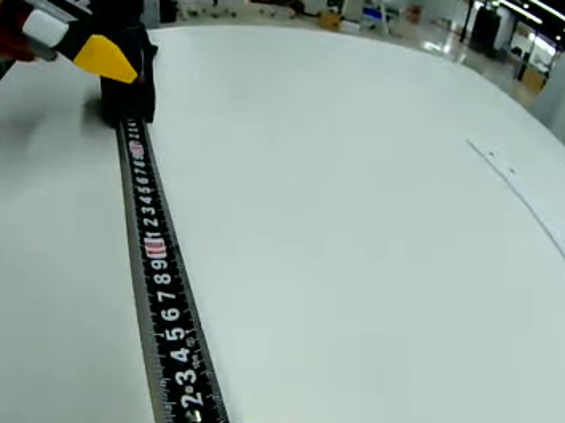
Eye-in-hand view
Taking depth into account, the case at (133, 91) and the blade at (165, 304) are 0.185 m apart.
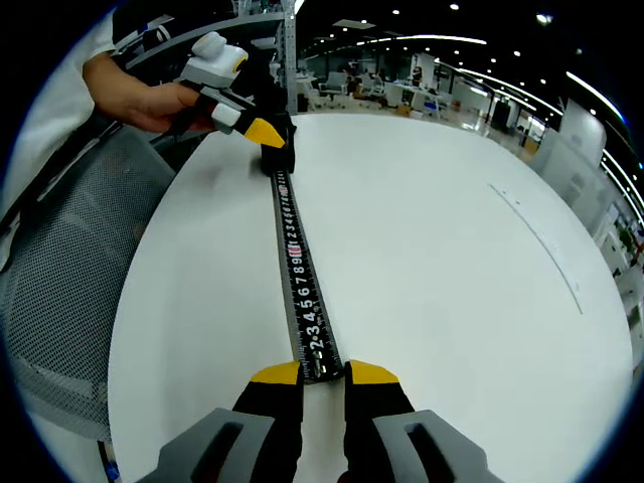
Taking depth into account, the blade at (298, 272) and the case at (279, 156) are 0.173 m apart.
